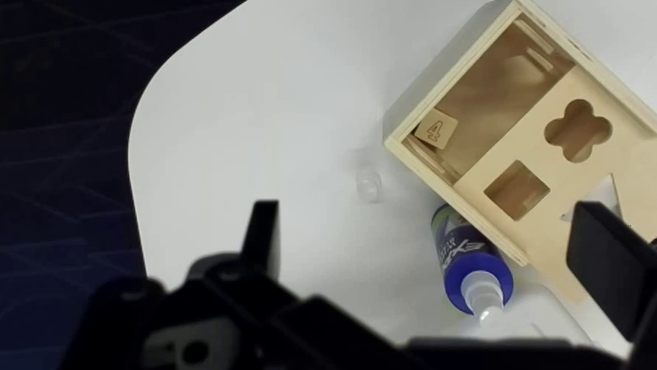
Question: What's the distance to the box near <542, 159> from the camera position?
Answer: Approximately 15.6 inches.

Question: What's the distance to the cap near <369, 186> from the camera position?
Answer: Approximately 21.6 inches.

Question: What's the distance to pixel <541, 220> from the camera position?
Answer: Approximately 16.2 inches.

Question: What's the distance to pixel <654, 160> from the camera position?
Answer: Approximately 15.4 inches.

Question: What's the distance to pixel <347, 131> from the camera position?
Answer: Approximately 21.2 inches.

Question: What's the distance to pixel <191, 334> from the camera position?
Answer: Approximately 4.5 inches.

